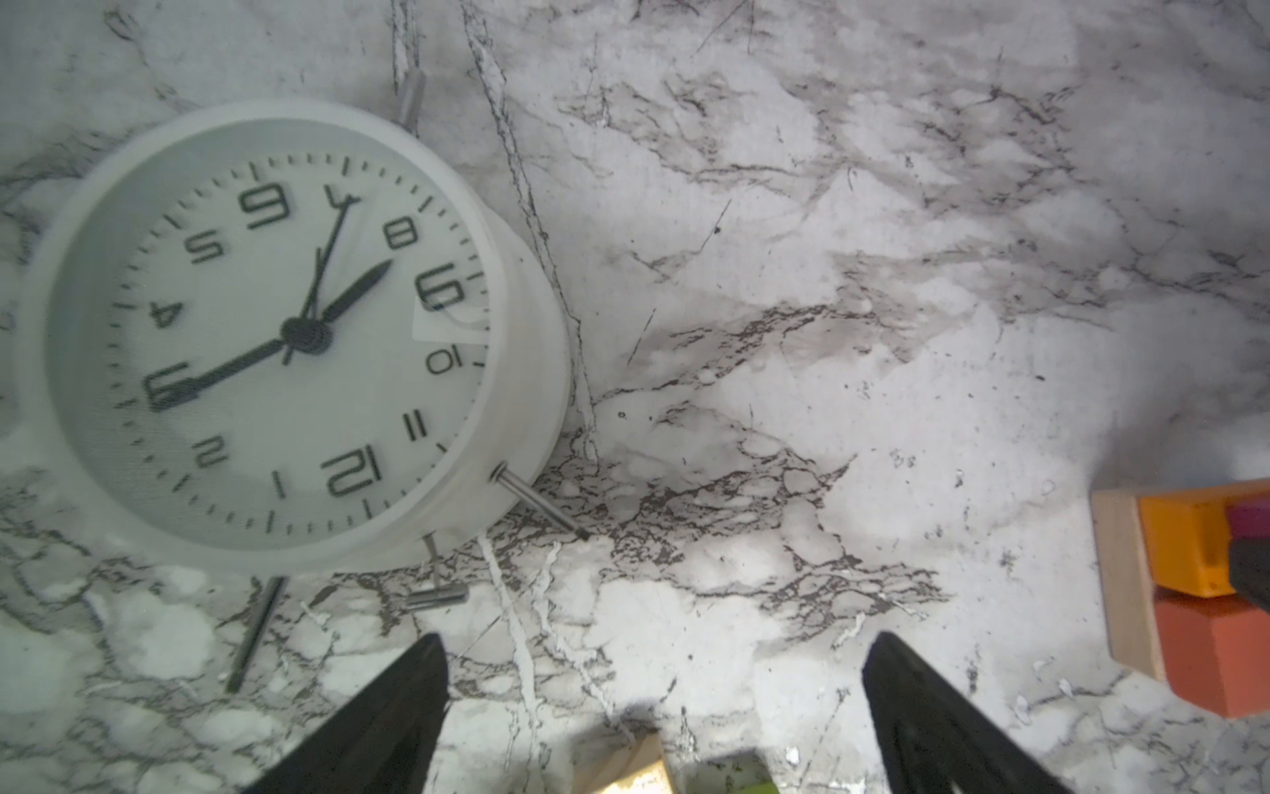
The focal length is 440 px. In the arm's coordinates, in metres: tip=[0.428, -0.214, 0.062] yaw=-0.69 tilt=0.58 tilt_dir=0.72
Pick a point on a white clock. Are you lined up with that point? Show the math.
White clock: at (293, 349)
Where the gripper would land: (632, 587)
Error right in the picture: about -0.083 m
Error up in the picture: about 0.065 m
Picture right, in the arm's axes = (cos(yaw), sin(yaw)) = (cos(-0.69), sin(-0.69)) = (0.771, -0.637)
Picture up, in the arm's axes = (-sin(yaw), cos(yaw)) = (0.637, 0.771)
Move = error right * picture right + error up * picture up = -0.083 * (0.771, -0.637) + 0.065 * (0.637, 0.771) = (-0.023, 0.103) m
Target = tip + move = (0.428, -0.214) + (-0.023, 0.103) = (0.405, -0.111) m
Distance to move = sqrt((-0.023)^2 + 0.103^2) = 0.106 m
Lined up (within 0.02 m)? 0.106 >= 0.02, so no
